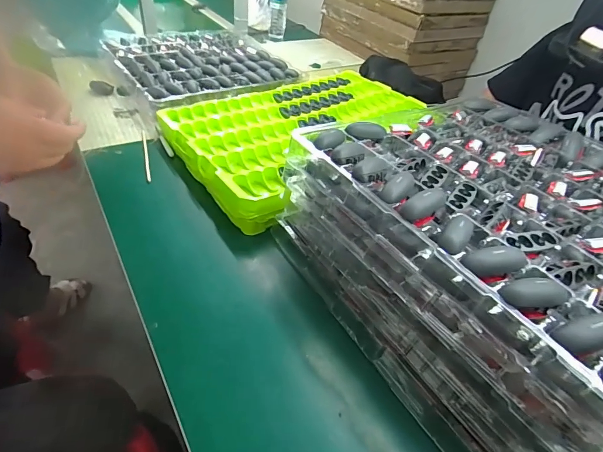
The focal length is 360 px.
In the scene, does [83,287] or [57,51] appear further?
[83,287]

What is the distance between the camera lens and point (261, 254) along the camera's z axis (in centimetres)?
59.9

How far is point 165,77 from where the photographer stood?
0.878m

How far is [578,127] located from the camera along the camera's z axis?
89.1 centimetres

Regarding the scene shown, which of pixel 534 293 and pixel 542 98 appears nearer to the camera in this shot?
pixel 534 293

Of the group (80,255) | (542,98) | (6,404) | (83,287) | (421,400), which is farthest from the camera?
(80,255)

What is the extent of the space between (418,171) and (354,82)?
23.67 inches

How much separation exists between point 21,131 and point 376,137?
1.457ft

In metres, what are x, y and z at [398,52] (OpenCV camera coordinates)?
(0.404, -0.727, 1.516)

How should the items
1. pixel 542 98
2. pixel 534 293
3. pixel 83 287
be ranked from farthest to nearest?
pixel 83 287 → pixel 542 98 → pixel 534 293

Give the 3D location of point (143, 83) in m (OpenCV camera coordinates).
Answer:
(-0.375, -0.337, 0.850)

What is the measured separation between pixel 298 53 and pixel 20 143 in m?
1.074

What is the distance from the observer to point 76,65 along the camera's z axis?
998 millimetres

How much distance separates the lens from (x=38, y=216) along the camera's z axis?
56.84 inches

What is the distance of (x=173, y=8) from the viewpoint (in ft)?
6.756

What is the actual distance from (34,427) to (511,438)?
0.660 meters

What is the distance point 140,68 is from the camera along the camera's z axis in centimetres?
90.4

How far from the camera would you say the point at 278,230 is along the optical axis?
0.618 meters

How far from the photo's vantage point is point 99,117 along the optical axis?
0.808m

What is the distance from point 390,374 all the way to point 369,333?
5.3 centimetres

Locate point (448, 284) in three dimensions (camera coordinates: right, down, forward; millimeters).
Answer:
(150, 59, 373)

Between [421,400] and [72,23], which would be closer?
[421,400]

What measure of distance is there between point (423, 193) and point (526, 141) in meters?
0.321
